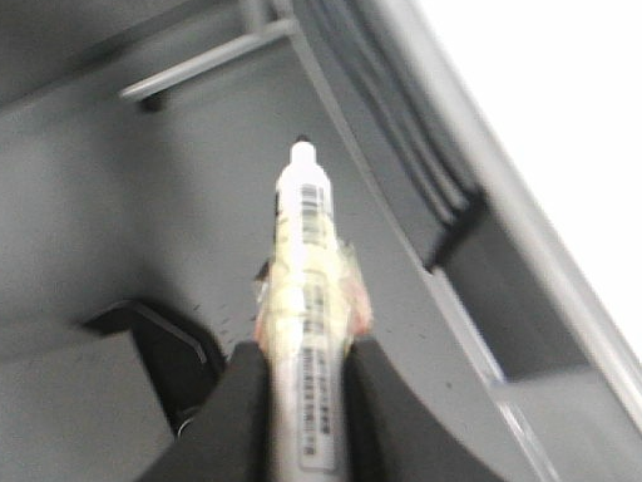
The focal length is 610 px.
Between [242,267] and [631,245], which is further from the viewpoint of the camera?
[242,267]

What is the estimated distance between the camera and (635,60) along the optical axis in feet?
0.823

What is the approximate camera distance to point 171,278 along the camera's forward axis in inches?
46.68

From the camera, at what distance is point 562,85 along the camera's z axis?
0.277 m

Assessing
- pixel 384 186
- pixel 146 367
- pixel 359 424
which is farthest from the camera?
pixel 146 367

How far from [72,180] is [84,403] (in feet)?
2.034

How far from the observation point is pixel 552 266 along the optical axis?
30.2cm

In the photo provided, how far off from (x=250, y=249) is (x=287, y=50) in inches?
17.12

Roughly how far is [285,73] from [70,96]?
459 mm

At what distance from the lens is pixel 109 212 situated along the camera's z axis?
4.023 ft

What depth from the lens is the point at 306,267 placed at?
0.414 feet

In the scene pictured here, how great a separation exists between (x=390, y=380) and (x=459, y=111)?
251 millimetres

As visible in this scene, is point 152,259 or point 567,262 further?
point 152,259

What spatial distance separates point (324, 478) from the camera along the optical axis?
0.295 ft

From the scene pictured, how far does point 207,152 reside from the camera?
1.245 metres

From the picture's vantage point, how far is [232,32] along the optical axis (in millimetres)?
1292

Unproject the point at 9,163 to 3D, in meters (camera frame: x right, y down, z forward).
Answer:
(-0.645, -0.160, 1.263)

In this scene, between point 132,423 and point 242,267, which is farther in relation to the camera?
point 242,267

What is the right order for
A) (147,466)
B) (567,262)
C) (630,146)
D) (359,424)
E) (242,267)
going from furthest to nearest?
1. (242,267)
2. (147,466)
3. (567,262)
4. (630,146)
5. (359,424)

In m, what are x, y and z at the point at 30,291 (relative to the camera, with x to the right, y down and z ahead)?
(-0.564, 0.098, 1.194)

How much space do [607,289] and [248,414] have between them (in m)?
0.244

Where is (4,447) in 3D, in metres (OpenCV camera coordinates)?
(-0.313, 0.203, 0.614)

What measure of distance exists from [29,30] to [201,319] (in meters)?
0.619
